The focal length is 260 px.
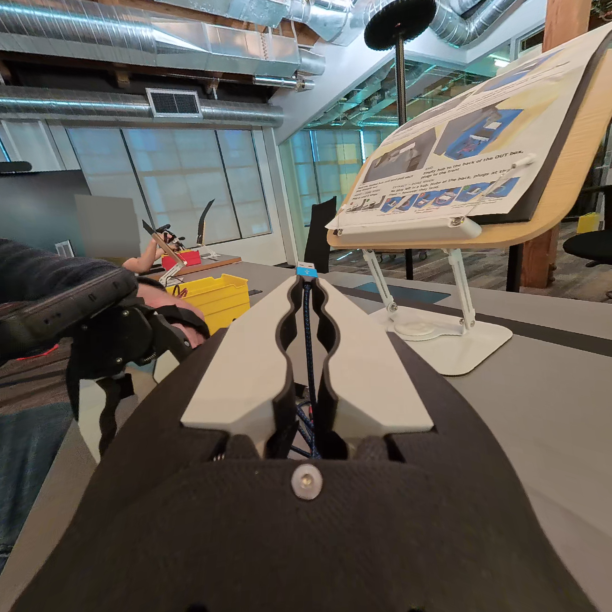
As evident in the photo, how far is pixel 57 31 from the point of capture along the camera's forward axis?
2.201 metres

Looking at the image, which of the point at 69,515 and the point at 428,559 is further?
the point at 69,515

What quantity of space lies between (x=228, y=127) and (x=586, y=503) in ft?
20.404

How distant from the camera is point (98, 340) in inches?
8.94

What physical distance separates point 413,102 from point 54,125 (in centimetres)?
557.8

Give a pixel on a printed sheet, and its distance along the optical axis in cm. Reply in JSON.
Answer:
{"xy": [447, 172], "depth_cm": 33.3}

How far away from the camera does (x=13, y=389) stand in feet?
7.027

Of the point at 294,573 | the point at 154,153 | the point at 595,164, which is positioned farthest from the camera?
the point at 154,153

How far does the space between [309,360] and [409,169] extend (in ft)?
1.237

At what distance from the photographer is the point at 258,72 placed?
3.281 m

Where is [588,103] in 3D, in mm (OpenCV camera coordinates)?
(270, -194, 246)

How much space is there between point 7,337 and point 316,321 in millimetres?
450

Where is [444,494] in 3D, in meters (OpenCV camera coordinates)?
(0.026, 0.035, 0.048)

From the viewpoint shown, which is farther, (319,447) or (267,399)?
(319,447)

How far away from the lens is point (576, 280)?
7.376 ft

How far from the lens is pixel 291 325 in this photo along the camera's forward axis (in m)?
0.104

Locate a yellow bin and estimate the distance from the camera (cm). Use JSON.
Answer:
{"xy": [215, 297], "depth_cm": 54.9}

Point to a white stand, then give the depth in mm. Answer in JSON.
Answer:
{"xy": [447, 338], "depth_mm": 385}

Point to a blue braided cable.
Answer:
(308,331)

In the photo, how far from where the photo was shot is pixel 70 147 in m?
3.911

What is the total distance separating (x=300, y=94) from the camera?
412.8 cm
